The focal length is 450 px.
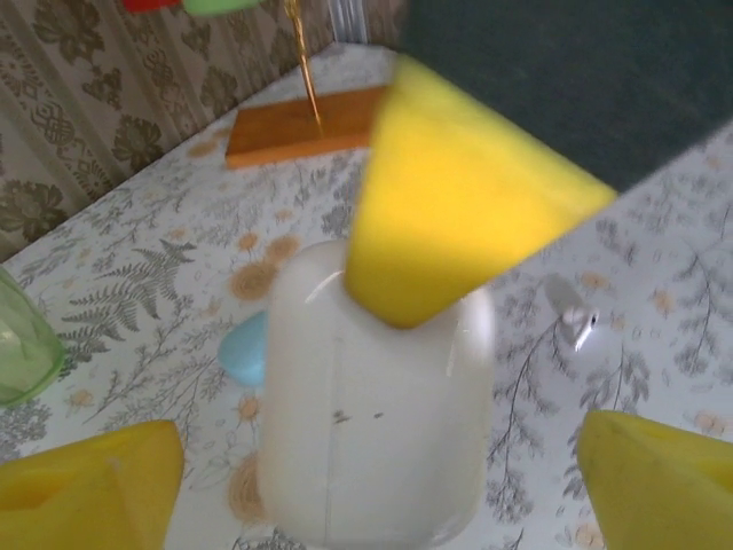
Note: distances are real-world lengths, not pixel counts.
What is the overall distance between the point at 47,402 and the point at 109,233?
200 millimetres

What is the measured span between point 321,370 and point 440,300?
2.6 centimetres

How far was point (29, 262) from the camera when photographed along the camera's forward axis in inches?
17.65

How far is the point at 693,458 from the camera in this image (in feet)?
0.22

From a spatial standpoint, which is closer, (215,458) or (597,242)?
(215,458)

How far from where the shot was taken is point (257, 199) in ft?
1.53

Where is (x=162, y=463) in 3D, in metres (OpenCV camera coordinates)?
(-0.040, 0.036, 0.084)

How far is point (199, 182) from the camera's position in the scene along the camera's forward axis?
0.51 meters

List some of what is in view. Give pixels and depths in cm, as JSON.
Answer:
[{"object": "white case", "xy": [378, 424], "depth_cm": 7.9}]

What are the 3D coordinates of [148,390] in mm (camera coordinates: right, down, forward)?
(-160, 83, 320)

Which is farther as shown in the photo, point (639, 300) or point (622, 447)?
point (639, 300)

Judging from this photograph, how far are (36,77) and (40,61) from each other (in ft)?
0.05

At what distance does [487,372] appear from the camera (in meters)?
0.08

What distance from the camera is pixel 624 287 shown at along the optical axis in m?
0.32

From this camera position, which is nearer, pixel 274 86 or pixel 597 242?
pixel 597 242

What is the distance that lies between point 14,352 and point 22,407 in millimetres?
52

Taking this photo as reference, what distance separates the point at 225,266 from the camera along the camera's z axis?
1.315ft

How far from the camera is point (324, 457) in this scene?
3.17 inches
